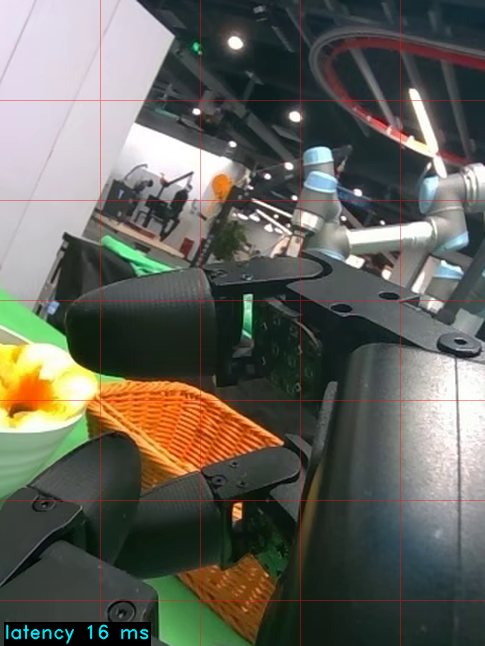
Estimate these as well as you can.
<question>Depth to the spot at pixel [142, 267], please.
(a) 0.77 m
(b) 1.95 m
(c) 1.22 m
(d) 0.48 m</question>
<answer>c</answer>
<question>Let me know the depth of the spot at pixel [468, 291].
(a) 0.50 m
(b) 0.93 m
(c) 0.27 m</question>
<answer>b</answer>
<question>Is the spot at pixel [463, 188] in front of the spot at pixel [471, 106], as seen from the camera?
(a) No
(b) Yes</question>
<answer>b</answer>
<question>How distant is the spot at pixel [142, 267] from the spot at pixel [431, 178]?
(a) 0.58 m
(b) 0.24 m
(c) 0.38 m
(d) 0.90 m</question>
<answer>d</answer>
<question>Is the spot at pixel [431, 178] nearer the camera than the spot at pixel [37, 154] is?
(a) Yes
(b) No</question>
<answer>a</answer>
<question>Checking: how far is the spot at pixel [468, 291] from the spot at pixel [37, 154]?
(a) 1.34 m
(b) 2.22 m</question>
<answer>b</answer>
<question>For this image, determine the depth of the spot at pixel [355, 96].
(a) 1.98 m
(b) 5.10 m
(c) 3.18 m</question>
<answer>b</answer>
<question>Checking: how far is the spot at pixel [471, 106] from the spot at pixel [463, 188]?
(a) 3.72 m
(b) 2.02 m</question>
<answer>a</answer>
